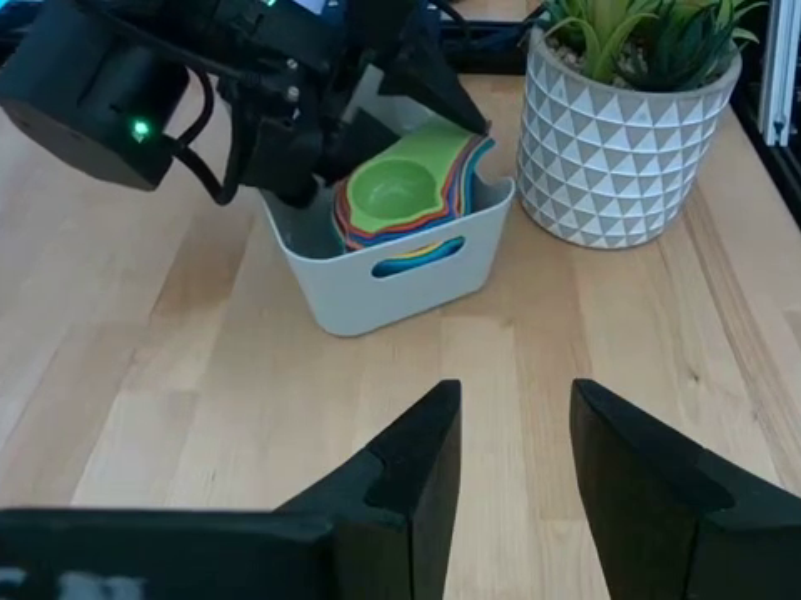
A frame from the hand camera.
| remaining stroke from the fingertips to the green cup @ column 394, row 187 (m) | 0.227 |
| finger alignment to the green cup @ column 394, row 187 (m) | left 0.052, up 0.012 |
| lens-to-green plant @ column 606, row 37 distance (m) | 0.299 |
| the light-grey basket @ column 397, row 287 z distance from camera (m) | 0.312 |
| the light-grey basket @ column 397, row 287 L-R distance from jaws (m) | left 0.049 |
| vertical aim offset for the green plant @ column 606, row 37, gripper frame (m) | up 0.094 |
| the green plant @ column 606, row 37 horizontal side vs hand | right |
